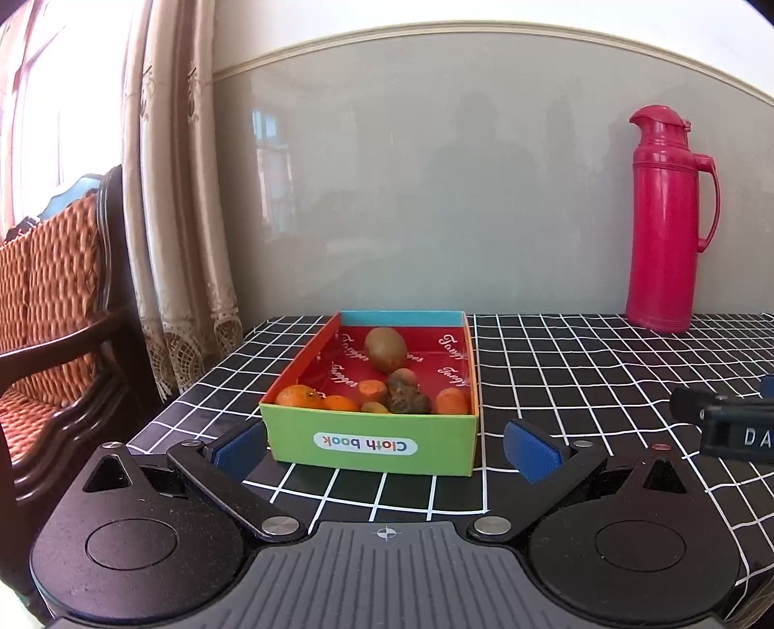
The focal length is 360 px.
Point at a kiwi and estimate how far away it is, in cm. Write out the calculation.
Location: (385, 346)
Endpoints: (369, 358), (402, 338)
Size in pixels = √((402 − 369)² + (358 − 338)²) = 39 px
Physical size ≈ 4.7 cm
Distance = focal length × physical size / size in pixels = 360 × 4.7 / 39 = 43.4 cm
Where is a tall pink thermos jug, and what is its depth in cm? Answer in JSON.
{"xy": [667, 245], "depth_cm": 44.2}
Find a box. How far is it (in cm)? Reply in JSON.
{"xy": [401, 444], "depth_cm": 25.4}
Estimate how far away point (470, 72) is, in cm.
50.6
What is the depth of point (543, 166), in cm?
54.3
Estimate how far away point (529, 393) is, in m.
0.370
